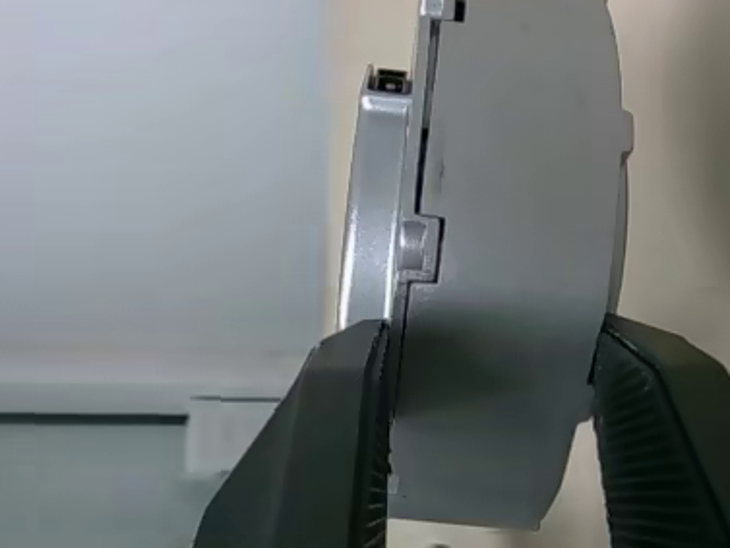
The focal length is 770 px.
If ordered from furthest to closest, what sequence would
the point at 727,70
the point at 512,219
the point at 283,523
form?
1. the point at 727,70
2. the point at 512,219
3. the point at 283,523

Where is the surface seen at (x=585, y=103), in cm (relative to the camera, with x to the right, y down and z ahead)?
(2.8, -2.2, 9.5)

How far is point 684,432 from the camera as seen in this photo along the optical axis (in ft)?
0.227

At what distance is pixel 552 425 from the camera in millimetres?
98

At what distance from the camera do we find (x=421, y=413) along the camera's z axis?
9.8 cm

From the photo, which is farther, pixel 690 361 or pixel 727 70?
pixel 727 70

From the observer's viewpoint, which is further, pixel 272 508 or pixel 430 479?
pixel 430 479

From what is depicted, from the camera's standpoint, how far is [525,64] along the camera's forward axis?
0.097 meters

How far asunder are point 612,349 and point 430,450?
2.9 centimetres

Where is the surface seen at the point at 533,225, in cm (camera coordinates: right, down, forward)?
(2.0, -0.6, 9.0)

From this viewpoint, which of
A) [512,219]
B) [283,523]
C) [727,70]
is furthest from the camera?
[727,70]

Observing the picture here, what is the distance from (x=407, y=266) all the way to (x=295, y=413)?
25 mm

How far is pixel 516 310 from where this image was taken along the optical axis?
0.090 metres

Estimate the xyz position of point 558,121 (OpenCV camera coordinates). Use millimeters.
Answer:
(24, -19, 94)

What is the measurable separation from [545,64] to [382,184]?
26 millimetres

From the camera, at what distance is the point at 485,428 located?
98mm

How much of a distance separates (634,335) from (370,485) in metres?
0.037

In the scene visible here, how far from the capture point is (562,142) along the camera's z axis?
9.3 cm

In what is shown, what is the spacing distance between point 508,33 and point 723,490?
0.062 meters

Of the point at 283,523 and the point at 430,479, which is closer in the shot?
the point at 283,523

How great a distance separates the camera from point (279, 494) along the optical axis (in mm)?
66

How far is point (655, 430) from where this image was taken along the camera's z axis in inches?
2.92

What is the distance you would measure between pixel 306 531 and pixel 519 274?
0.136 ft
